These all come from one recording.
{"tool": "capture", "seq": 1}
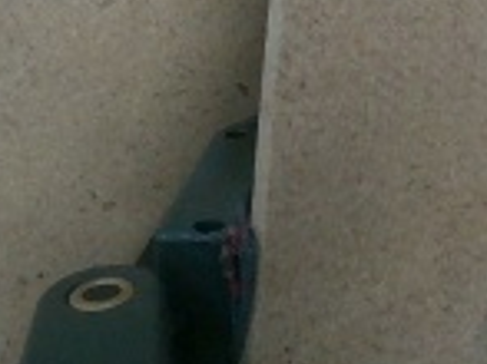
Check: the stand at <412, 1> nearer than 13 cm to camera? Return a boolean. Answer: True
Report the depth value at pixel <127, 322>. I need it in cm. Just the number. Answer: 7
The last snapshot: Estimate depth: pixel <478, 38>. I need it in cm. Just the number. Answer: 9
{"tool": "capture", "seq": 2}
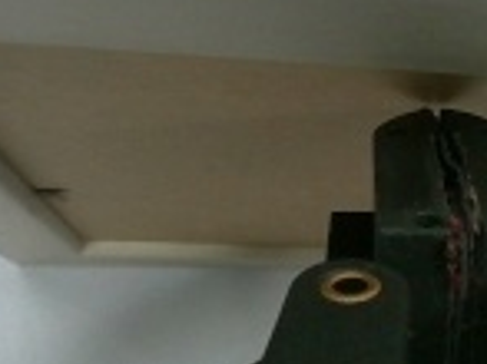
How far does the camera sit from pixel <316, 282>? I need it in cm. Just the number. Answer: 7
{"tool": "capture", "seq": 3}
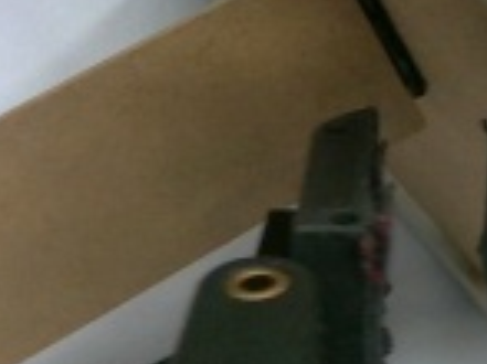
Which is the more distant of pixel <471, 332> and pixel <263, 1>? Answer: pixel <471, 332>
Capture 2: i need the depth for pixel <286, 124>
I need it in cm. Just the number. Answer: 13
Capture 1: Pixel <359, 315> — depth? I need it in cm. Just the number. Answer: 8
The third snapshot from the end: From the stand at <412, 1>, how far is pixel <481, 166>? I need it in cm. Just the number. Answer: 2
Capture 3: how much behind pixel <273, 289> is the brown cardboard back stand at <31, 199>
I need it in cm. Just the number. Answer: 8
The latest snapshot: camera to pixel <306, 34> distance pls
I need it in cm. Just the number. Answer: 14
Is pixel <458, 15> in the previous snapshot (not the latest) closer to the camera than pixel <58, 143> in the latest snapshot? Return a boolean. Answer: True
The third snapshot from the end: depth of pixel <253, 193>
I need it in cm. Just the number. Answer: 8
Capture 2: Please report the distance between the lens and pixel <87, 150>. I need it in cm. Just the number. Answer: 16
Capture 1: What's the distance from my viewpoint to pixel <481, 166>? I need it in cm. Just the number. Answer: 8
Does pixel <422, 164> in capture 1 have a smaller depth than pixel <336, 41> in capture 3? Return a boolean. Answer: True
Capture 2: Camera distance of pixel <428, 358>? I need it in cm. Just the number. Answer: 8
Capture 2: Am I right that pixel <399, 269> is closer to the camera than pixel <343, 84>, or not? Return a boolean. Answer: True
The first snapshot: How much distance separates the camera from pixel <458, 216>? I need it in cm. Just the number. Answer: 8
